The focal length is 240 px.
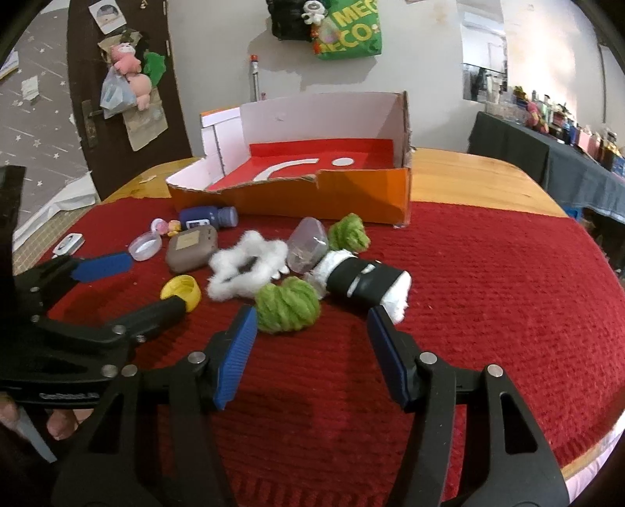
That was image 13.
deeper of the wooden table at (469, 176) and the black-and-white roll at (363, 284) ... the wooden table
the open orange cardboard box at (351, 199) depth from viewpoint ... 19 centimetres
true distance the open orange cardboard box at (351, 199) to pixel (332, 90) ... 122 centimetres
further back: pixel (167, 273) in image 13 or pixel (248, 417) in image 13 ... pixel (167, 273) in image 13
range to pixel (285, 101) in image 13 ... 34 centimetres
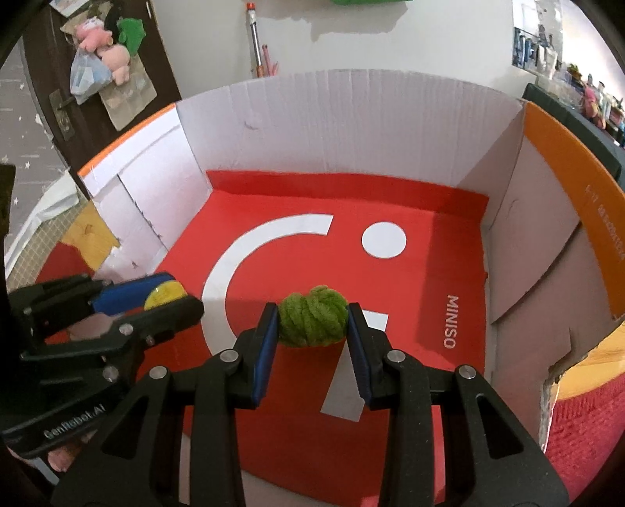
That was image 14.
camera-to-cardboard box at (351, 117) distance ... 14 centimetres
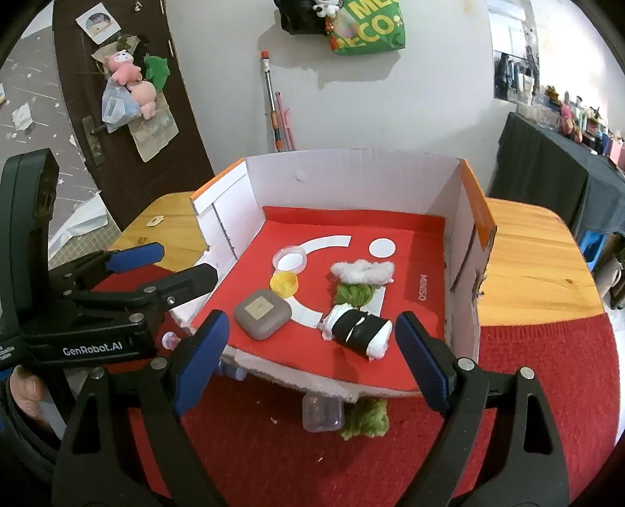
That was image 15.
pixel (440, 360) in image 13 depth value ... 7 centimetres
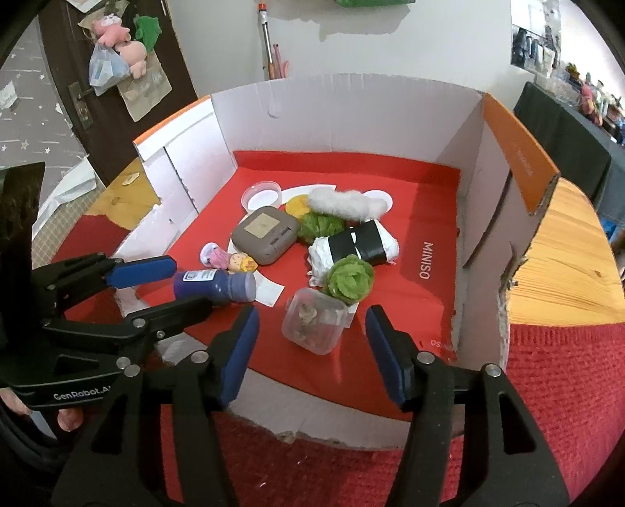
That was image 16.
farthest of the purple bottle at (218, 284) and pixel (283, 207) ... pixel (283, 207)
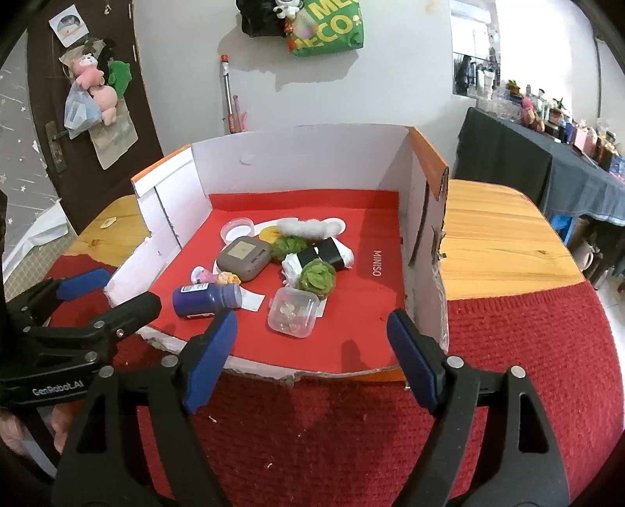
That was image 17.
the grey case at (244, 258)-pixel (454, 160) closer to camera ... the grey case at (244, 258)
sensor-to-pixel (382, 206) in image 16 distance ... 19 centimetres
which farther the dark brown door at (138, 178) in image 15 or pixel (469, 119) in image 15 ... the dark brown door at (138, 178) in image 15
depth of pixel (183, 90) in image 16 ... 111 centimetres
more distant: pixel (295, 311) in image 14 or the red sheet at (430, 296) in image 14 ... the red sheet at (430, 296) in image 14
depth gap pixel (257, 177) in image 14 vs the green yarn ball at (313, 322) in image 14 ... 10 centimetres
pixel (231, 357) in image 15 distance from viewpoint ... 17 centimetres
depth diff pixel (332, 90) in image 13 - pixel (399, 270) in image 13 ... 96 centimetres
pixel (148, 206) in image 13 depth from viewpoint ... 33 centimetres
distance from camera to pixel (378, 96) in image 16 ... 17 centimetres
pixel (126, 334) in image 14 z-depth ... 7 centimetres
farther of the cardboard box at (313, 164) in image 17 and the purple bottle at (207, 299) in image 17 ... the cardboard box
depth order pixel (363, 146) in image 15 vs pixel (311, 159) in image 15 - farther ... pixel (363, 146) in image 15
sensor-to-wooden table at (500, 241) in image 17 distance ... 23 centimetres
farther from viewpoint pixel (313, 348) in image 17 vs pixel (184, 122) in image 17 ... pixel (184, 122) in image 17
